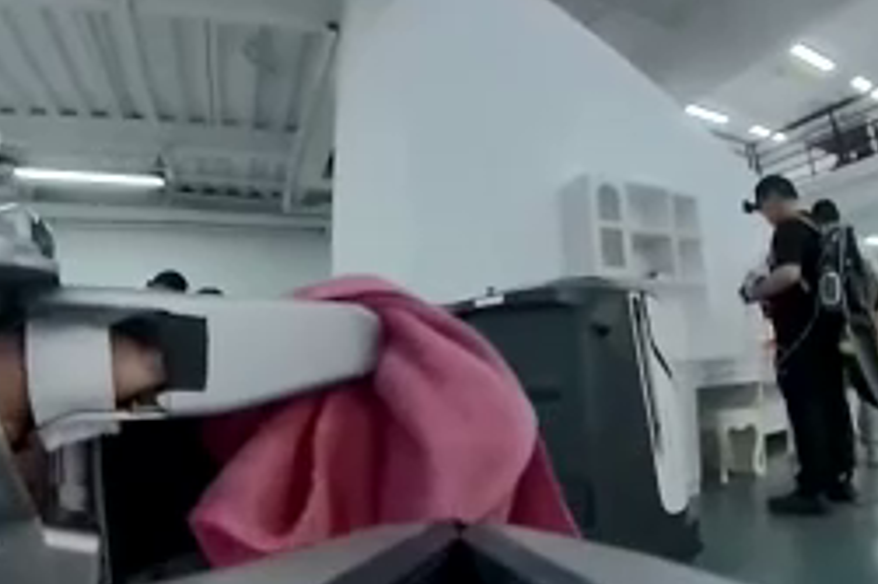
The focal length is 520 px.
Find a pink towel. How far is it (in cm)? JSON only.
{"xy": [435, 435], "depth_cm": 15.6}
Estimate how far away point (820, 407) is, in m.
2.18
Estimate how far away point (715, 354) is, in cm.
332.1
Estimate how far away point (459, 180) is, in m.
2.79
